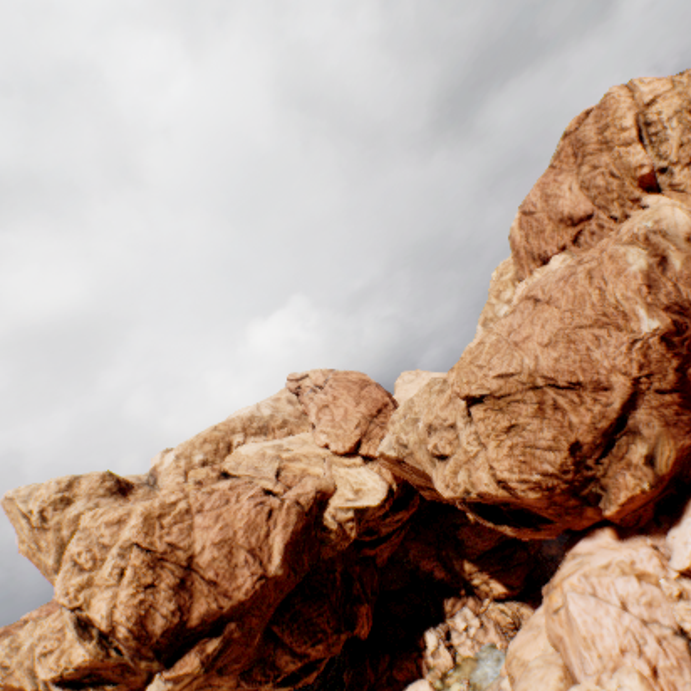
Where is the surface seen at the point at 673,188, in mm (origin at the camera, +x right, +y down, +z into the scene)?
(24959, -11915, 40437)

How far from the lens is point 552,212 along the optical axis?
46055 millimetres

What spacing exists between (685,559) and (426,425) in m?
19.4

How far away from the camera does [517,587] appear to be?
66.8 m

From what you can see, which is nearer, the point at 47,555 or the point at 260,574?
the point at 260,574

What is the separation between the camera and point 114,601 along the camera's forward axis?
46.6 meters

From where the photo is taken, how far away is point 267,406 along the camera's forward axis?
73203 millimetres

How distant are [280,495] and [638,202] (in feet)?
137

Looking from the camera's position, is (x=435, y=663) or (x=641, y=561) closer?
(x=641, y=561)

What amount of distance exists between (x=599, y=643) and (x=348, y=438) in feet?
119

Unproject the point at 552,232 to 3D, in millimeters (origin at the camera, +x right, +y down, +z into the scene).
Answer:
(17917, -9769, 46093)

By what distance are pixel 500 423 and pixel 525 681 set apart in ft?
48.5

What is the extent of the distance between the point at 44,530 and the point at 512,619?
174 feet

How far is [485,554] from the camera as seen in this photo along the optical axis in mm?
67907

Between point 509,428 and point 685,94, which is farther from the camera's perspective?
point 685,94

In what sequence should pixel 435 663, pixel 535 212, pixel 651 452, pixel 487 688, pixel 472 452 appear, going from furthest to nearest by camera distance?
1. pixel 435 663
2. pixel 487 688
3. pixel 535 212
4. pixel 472 452
5. pixel 651 452

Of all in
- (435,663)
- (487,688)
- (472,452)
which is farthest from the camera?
(435,663)

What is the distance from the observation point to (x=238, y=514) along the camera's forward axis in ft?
168

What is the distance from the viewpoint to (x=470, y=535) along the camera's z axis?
6812 centimetres

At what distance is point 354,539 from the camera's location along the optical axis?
61.5 metres

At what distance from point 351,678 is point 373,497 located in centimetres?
2285

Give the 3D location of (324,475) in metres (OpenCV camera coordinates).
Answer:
(-2.33, 14.53, 60.25)

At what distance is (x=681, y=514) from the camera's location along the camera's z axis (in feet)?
112
